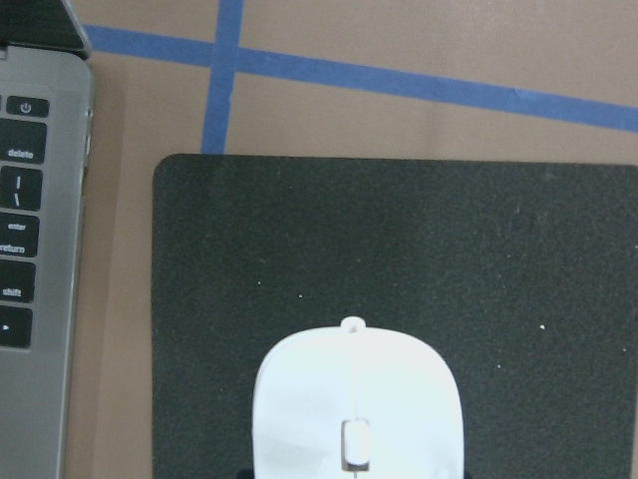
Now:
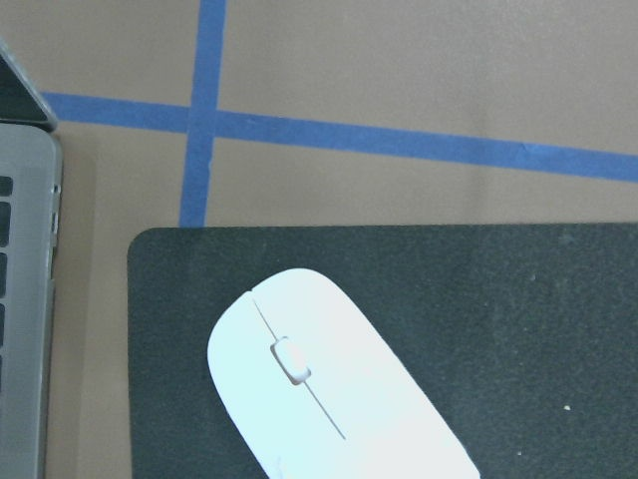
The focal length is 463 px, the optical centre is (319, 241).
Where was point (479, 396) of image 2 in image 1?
[466, 314]
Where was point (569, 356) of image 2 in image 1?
[546, 281]
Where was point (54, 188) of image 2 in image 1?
[88, 111]
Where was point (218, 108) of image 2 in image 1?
[240, 45]
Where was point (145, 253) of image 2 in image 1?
[169, 177]
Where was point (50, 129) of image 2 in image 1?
[85, 56]
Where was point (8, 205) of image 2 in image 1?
[44, 125]
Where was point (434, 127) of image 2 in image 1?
[435, 70]
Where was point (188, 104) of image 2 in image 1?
[213, 40]
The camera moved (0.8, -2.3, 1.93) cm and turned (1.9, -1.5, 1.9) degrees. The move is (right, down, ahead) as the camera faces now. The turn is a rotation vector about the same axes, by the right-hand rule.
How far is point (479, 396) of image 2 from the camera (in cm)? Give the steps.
Same point in image 1: (466, 314)
Lens distortion: small
With the camera's turn undone = (466, 314) rotated by (-1.9, 1.5, -1.9) degrees = (483, 325)
Disparity in y = 325 - 396 = -71 px
Pixels from centre = 325 - 241 = 84 px
Depth = (focal length * move down - pixels from centre * move ahead) / disparity = (463 * (-2.3) - 84 * 1.93) / (-71) = (-1064.9 - 162.12) / (-71) = -1227.02 / (-71) = 17.3 cm
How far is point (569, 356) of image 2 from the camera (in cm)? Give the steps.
Same point in image 1: (546, 281)
Lens distortion: small
With the camera's turn undone = (546, 281) rotated by (-1.9, 1.5, -1.9) degrees = (563, 289)
Disparity in y = 289 - 356 = -67 px
Pixels from centre = 289 - 241 = 48 px
Depth = (focal length * move down - pixels from centre * move ahead) / disparity = (463 * (-2.3) - 48 * 1.93) / (-67) = (-1064.9 - 92.64) / (-67) = -1157.54 / (-67) = 17.3 cm
